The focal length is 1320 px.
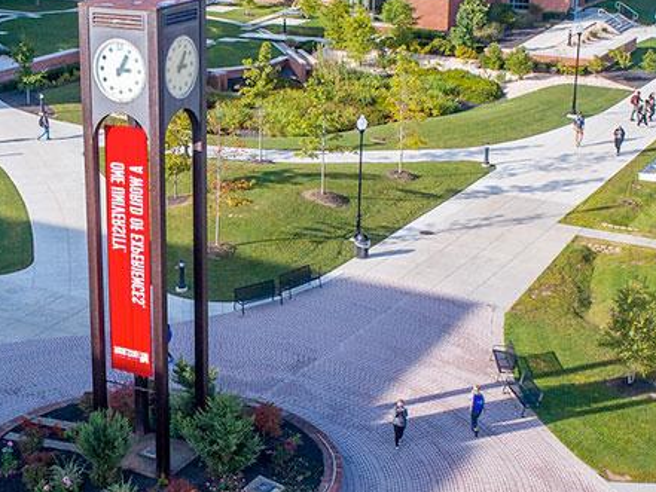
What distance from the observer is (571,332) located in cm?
3863

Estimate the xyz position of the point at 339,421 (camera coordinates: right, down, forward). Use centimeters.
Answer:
(26, 426, 3217)

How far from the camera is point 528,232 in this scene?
154 feet

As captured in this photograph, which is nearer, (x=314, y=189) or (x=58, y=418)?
(x=58, y=418)

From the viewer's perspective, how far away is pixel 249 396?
33.3 m

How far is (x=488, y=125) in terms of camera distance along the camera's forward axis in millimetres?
62454

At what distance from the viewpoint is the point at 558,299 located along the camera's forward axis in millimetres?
40779

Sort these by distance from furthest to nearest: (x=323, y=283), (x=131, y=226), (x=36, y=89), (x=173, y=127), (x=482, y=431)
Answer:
(x=36, y=89) > (x=173, y=127) > (x=323, y=283) > (x=482, y=431) > (x=131, y=226)

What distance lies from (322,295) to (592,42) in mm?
44177

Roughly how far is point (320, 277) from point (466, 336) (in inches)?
240

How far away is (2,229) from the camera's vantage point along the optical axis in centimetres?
4534

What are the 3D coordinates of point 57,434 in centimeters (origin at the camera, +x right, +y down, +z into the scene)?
(-616, 431, 2949)

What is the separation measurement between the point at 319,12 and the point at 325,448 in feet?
172

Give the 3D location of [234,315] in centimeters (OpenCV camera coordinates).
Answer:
(-279, 207, 3885)

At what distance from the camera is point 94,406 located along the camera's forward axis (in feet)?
94.3

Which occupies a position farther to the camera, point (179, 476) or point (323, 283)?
point (323, 283)

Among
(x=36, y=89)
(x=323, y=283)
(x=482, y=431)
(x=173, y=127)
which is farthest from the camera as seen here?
(x=36, y=89)

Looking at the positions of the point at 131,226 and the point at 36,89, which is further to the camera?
the point at 36,89

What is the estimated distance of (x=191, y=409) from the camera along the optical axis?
2900 centimetres

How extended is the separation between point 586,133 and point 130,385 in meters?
35.8

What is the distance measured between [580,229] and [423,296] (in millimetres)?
8950

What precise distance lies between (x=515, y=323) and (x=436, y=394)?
234 inches

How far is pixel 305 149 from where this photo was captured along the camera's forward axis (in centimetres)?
4883
